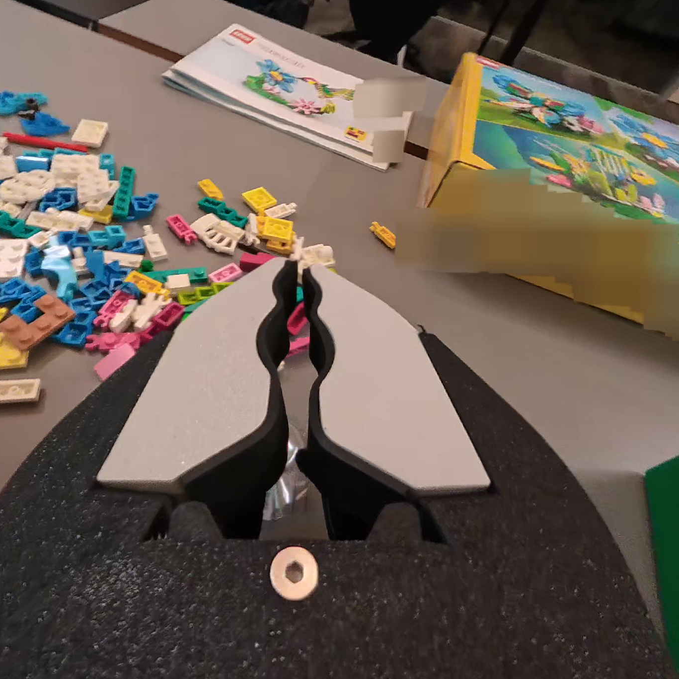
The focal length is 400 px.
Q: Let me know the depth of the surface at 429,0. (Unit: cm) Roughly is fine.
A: 153
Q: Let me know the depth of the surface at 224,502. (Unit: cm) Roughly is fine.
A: 7
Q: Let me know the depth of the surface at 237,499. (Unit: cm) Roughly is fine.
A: 7
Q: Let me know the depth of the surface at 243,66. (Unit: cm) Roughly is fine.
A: 32
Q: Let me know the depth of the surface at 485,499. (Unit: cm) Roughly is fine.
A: 7
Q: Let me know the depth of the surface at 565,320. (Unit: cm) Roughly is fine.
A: 27
